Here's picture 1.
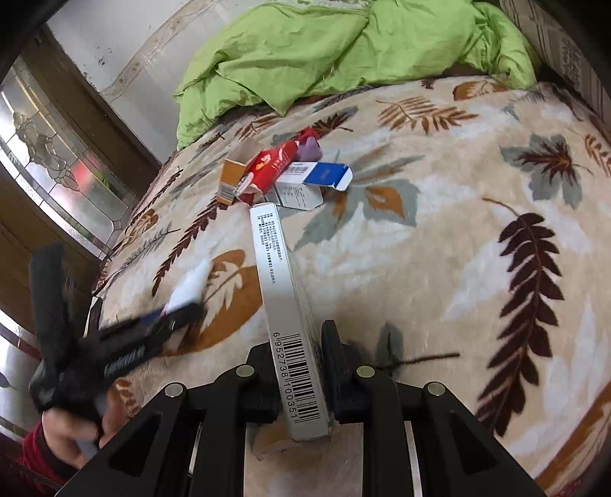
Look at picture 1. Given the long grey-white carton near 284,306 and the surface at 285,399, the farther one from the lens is the long grey-white carton near 284,306.
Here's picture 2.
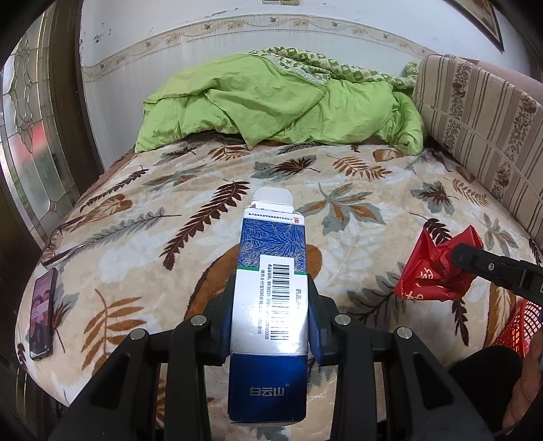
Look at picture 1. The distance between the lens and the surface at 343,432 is 11.1 cm.
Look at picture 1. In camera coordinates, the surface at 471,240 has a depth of 14.0 cm.
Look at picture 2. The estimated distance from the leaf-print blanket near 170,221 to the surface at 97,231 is 16.7 cm.
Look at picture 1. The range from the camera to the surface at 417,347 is 12.1 cm.
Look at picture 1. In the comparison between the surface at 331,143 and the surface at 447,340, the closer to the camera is the surface at 447,340.
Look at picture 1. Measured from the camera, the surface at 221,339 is 18.4 cm away.
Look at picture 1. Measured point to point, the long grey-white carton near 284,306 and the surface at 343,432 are 9.0 cm apart.
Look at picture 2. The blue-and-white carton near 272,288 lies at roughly 9.2 cm from the camera.
